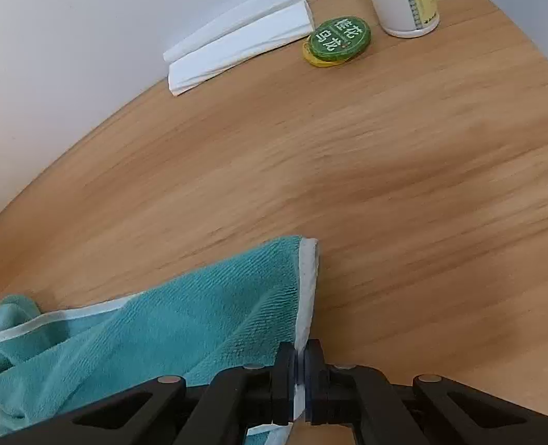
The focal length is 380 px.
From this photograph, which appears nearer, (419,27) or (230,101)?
(419,27)

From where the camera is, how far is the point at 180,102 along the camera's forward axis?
296 millimetres

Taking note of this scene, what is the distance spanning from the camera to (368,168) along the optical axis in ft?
0.63

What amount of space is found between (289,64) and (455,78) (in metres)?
0.12

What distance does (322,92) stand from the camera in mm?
229

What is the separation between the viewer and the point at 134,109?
327mm

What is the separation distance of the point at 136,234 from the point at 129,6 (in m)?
0.18

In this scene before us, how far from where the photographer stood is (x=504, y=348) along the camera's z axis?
5.08 inches

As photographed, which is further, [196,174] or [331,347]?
[196,174]

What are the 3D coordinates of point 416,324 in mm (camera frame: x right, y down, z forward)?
(61, 43, 151)

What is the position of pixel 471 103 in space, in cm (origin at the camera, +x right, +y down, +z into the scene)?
(10.4, -6.6, 17.9)

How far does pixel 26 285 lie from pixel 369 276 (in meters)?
0.32

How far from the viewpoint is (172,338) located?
0.17 metres

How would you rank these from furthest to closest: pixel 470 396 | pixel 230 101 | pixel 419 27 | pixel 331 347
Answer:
pixel 230 101
pixel 419 27
pixel 331 347
pixel 470 396

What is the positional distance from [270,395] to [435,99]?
17.6cm

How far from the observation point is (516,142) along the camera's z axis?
0.523ft

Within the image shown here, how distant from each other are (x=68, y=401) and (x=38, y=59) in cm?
27.9

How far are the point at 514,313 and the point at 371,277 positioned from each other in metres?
0.07

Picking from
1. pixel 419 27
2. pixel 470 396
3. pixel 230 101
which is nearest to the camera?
pixel 470 396

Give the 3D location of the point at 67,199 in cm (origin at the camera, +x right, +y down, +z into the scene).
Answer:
(-19.6, -2.5, 32.6)

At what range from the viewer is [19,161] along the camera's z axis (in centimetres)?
36.1

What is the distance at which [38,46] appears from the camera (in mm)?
260

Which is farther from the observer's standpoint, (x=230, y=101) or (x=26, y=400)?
(x=230, y=101)
